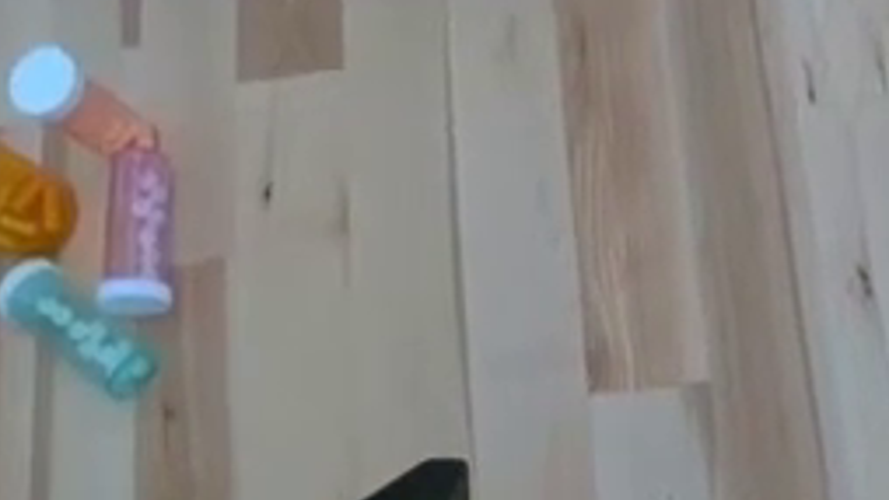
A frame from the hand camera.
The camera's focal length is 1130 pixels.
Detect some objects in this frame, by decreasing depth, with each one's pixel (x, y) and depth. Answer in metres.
1. pink bottle: [138, 253]; 0.434 m
2. orange pill bottle: [47, 85]; 0.401 m

